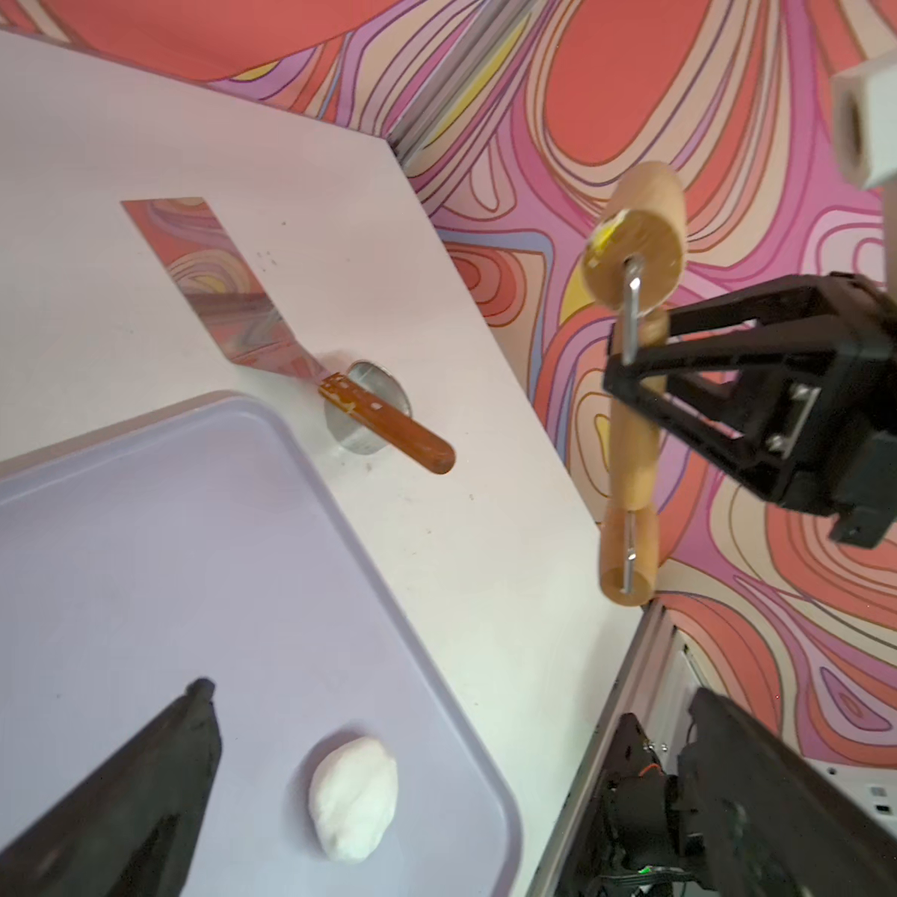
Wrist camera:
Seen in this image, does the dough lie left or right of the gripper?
Left.

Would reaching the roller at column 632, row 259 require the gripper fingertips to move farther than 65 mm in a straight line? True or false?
True.

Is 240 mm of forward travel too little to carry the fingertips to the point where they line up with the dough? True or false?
False.

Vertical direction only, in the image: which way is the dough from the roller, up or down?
Down.

